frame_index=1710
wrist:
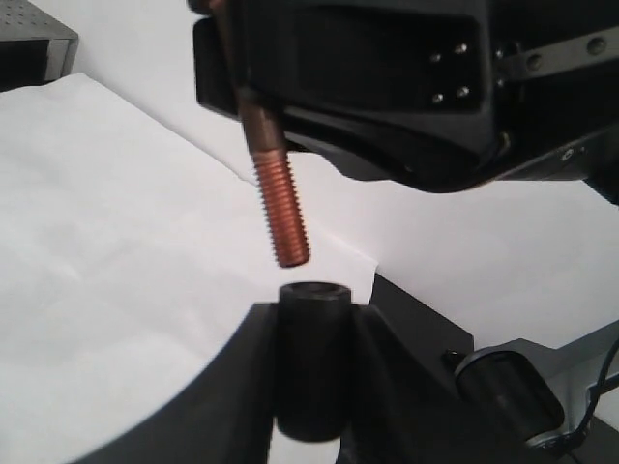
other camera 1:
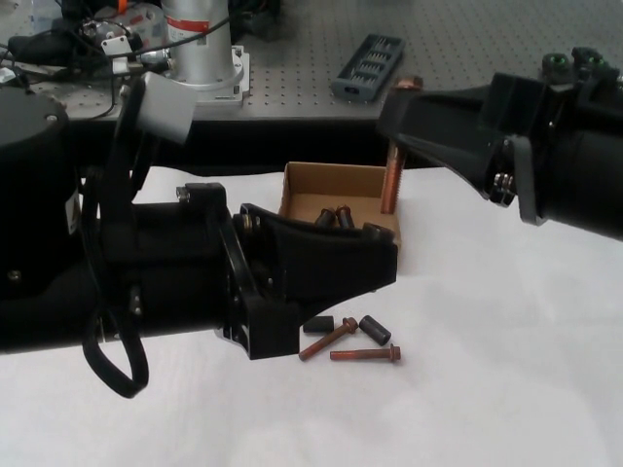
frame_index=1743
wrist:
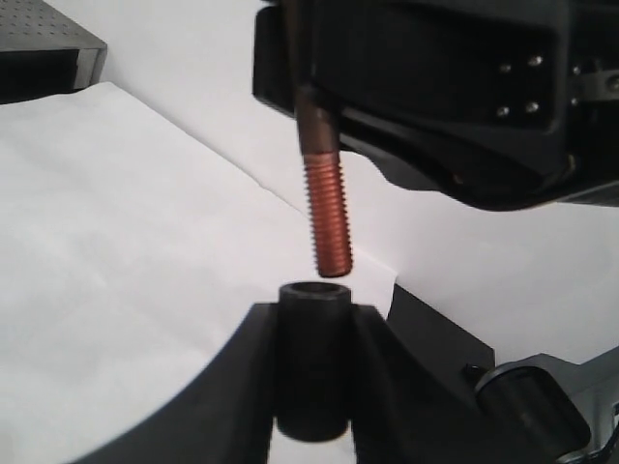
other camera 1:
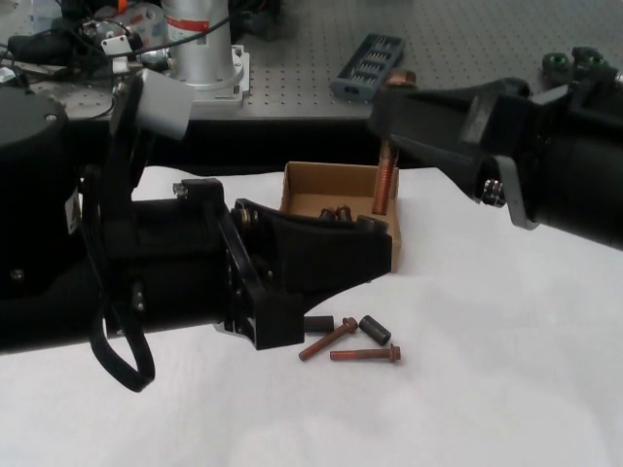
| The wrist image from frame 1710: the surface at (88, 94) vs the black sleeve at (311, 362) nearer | black sleeve at (311, 362) |
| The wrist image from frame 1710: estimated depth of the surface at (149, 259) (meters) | 0.521 |
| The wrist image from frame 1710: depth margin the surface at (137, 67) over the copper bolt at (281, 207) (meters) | 0.627 |
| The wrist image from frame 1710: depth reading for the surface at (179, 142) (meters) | 0.739 |
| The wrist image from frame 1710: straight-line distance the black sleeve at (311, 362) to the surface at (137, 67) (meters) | 0.730 |
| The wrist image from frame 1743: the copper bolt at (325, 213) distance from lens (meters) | 0.103 |
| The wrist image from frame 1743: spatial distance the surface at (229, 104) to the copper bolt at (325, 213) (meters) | 0.659 |
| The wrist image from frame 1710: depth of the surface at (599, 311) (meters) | 0.663 |
